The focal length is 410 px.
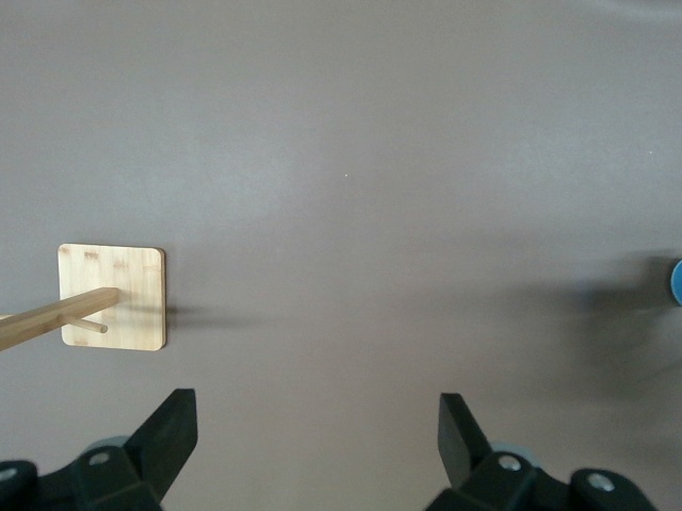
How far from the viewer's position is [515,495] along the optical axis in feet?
0.303

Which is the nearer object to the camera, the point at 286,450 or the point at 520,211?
the point at 520,211

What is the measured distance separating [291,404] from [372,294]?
0.715ft

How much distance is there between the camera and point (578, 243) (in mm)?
604

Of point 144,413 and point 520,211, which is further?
point 144,413

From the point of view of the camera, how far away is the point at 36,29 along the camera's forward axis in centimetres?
59.2

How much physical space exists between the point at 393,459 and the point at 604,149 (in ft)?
1.853

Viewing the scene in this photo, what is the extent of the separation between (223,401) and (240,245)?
0.829 ft

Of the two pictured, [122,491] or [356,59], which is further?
[356,59]

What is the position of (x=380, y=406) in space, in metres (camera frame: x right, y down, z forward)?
(0.057, 0.229, 0.646)

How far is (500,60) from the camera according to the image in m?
0.576

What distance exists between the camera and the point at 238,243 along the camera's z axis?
621 millimetres

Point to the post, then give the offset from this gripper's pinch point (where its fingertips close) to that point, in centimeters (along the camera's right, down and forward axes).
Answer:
(54, 318), offset (-33.1, 0.7, 31.8)

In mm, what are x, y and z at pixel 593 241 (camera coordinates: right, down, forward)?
(366, -28, 603)

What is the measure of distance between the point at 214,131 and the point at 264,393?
1.334 feet

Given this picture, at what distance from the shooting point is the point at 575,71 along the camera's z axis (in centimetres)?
57.5

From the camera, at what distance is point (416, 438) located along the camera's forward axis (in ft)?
2.135

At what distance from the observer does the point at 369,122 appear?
23.35 inches
